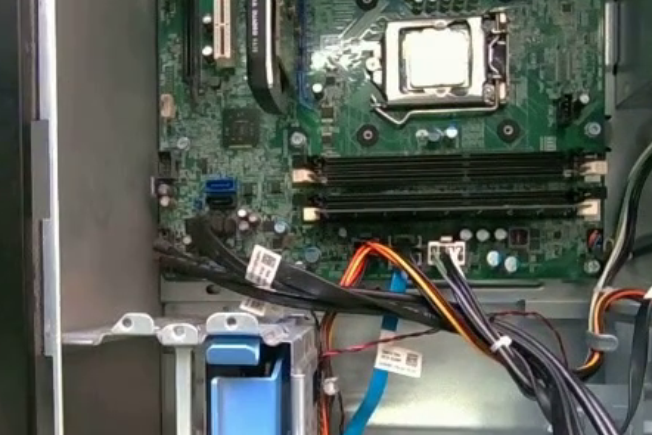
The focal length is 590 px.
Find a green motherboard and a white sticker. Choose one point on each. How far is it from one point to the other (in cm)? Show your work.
Green motherboard: pixel (422, 106), depth ≈ 31.6 cm
White sticker: pixel (266, 261), depth ≈ 25.7 cm
Difference across the image ≈ 12.1 cm
Depth difference = 31.6 − 25.7 = 5.9 cm
Total distance = √(difference across the image² + depth difference²) = √(12.1² + 5.9²) = 13.5 cm
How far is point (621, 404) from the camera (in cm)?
26.4
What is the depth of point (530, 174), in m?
0.303
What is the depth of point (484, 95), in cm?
31.1
